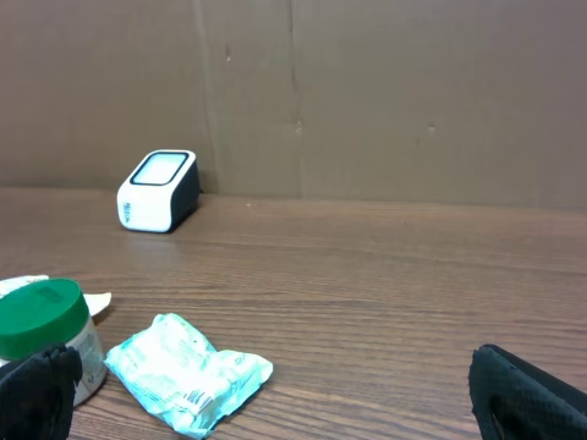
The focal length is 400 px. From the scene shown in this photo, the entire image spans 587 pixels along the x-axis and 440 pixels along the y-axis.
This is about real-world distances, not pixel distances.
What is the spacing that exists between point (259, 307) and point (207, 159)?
0.35 meters

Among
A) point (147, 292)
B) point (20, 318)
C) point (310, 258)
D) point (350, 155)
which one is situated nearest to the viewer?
point (20, 318)

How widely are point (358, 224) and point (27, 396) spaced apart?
1.666ft

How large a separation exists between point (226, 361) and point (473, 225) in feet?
1.27

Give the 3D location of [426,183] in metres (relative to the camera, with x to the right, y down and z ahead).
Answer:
(0.198, -0.054, 0.599)

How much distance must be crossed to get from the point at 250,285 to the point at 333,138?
27.7 cm

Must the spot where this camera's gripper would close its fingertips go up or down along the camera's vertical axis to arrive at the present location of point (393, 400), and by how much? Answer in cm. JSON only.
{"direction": "down", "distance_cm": 10.1}

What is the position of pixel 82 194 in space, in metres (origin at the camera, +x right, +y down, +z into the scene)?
(-0.397, -0.047, 0.731)

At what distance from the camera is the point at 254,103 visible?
0.61 m

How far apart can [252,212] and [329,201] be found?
12.5 centimetres

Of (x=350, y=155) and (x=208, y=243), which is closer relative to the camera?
(x=208, y=243)

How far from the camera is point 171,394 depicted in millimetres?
285

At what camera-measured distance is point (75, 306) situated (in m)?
0.29

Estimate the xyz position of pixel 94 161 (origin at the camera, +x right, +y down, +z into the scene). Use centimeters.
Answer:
(-37.7, -11.0, 73.8)

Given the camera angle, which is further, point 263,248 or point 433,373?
point 263,248

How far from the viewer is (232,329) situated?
1.237 ft

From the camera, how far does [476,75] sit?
521mm

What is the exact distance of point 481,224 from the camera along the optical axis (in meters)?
0.54

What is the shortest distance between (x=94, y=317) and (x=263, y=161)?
351 mm

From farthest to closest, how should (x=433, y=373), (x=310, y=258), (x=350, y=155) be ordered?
(x=350, y=155) > (x=310, y=258) > (x=433, y=373)

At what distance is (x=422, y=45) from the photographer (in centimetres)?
52.0

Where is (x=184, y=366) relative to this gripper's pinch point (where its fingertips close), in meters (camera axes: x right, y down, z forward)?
(-0.082, 0.080, 0.212)

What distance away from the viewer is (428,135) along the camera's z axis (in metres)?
0.57

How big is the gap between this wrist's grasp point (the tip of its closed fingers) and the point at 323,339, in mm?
277

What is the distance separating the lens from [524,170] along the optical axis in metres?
0.56

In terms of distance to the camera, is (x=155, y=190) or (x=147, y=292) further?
(x=155, y=190)

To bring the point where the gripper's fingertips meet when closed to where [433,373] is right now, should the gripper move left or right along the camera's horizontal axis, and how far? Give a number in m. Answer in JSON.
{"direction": "right", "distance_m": 0.115}
